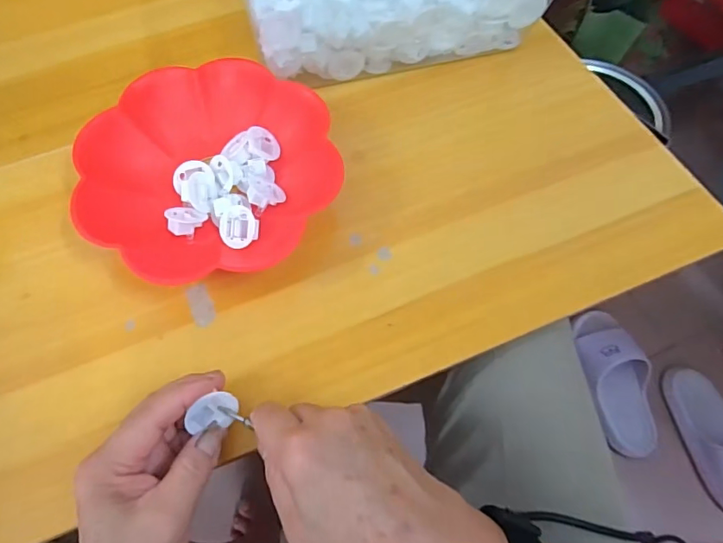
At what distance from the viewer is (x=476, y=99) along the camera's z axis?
463mm

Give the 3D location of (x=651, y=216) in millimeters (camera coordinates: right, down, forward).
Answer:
(223, -45, 416)

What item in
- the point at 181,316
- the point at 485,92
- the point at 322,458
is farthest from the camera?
the point at 485,92

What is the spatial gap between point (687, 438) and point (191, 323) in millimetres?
813

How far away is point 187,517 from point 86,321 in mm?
166

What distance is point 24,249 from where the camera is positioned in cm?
35.6

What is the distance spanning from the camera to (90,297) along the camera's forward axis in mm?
346

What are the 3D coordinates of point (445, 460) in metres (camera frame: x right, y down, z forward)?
(0.061, 0.143, 0.398)

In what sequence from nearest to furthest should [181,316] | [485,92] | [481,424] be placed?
[181,316], [481,424], [485,92]

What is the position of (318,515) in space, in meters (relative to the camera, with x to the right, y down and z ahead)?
(-0.022, 0.114, 0.238)

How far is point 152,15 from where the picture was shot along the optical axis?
1.547 feet

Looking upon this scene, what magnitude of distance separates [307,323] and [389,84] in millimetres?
244

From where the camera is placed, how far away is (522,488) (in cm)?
36.3

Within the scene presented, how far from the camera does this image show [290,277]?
37.1 centimetres

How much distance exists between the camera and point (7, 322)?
0.333 m

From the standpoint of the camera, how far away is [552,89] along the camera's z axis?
0.468 metres

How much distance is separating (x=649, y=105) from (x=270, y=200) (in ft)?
1.797

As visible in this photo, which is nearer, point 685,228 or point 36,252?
point 36,252

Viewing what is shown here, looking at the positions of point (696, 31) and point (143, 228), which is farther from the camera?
point (696, 31)

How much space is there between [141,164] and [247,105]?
0.103 metres

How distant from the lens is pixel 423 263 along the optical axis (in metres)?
0.384

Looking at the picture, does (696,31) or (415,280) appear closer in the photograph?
(415,280)

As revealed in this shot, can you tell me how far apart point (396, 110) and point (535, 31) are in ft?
0.535
